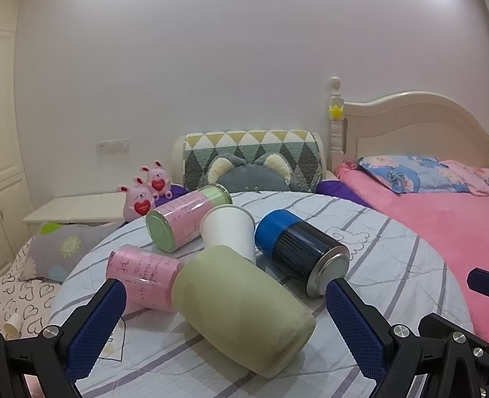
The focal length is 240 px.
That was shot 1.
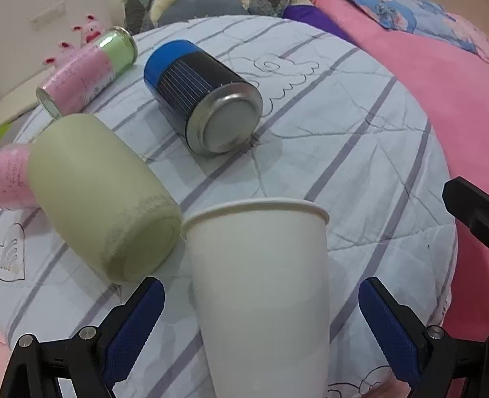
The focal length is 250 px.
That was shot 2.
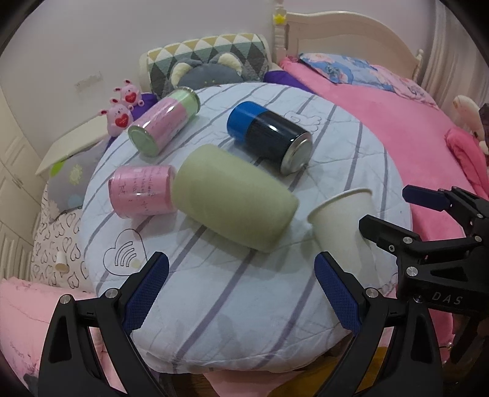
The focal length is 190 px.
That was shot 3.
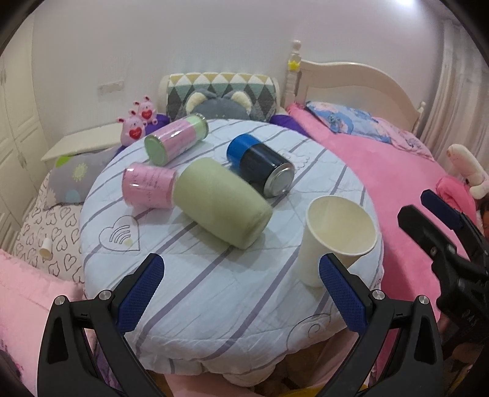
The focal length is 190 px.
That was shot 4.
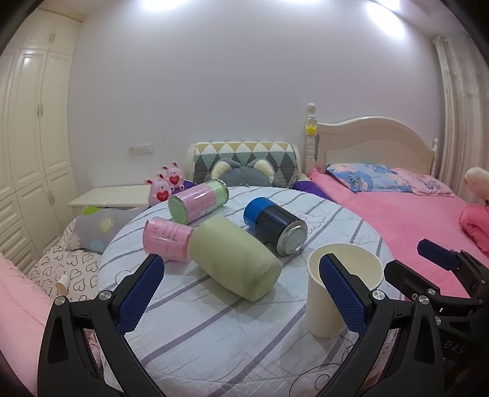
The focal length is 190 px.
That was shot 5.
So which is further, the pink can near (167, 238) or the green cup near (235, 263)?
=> The pink can
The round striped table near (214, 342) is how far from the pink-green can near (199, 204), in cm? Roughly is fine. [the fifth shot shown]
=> 27 cm
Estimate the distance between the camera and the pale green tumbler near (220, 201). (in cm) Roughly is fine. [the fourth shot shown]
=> 19 cm
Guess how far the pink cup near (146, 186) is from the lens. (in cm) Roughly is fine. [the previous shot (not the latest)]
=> 22 cm
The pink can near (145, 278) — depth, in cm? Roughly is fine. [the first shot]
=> 20 cm
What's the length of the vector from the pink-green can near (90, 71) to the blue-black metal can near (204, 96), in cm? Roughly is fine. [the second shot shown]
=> 19 cm
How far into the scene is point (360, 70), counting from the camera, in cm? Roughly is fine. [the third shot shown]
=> 81 cm
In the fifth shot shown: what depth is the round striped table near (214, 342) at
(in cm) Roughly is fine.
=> 15 cm
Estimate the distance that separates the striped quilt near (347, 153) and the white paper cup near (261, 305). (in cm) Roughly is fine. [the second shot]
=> 15 cm
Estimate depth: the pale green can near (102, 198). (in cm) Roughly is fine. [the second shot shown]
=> 11 cm
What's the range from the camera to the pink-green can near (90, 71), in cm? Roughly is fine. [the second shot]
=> 22 cm
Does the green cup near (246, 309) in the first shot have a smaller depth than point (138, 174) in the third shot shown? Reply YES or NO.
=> YES
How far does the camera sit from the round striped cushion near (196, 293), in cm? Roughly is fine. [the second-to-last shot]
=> 17 cm
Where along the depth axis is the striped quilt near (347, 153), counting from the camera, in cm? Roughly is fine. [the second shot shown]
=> 19 cm
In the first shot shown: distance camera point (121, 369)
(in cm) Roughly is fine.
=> 14 cm
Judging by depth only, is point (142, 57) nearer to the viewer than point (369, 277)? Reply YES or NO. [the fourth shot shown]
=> NO
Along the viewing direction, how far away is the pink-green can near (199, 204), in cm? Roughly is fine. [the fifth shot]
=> 37 cm
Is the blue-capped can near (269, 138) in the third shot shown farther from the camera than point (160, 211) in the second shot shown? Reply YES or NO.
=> YES
